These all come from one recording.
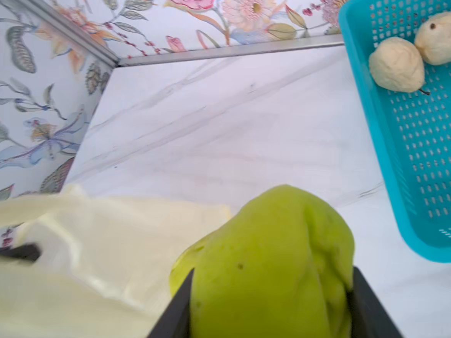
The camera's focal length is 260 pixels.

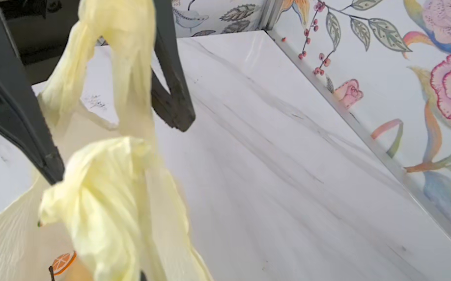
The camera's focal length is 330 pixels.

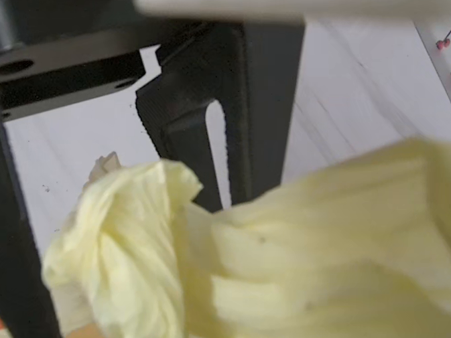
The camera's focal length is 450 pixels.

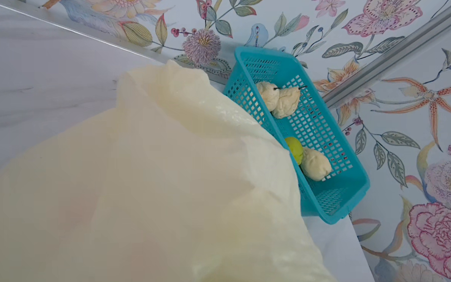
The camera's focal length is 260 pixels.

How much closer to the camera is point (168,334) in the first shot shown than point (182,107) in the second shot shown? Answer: 0.102 meters.
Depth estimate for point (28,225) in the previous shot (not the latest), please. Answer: Around 0.075 meters.
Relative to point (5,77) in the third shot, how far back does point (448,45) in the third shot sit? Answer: Around 0.643 meters.
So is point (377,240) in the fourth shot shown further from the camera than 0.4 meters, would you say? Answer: Yep.
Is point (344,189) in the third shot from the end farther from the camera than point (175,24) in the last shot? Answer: Yep.
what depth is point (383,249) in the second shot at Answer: Around 0.542 meters.
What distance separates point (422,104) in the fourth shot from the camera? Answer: Around 0.661 meters.
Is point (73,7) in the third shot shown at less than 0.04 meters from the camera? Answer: Nope.
